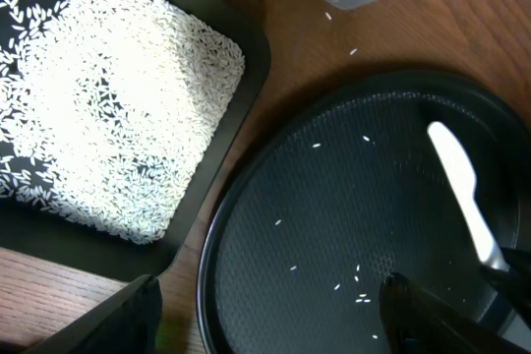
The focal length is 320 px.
Estimate how far the white plastic utensil at pixel (449,148) sits to the left or right of the gripper tips. (in cm)
=> right: 16.4
Estimate how far the shallow black tray at pixel (8,224) sits to the left or right of the gripper tips. (in cm)
=> left: 16.9
Given the gripper's current pointing direction, how far ahead of the fingertips is the shallow black tray at pixel (8,224) (cm)?
=> 9.8
The white plastic utensil at pixel (449,148): how far in front of the fingers, along the direction the hand points (cm)?
=> 20.5
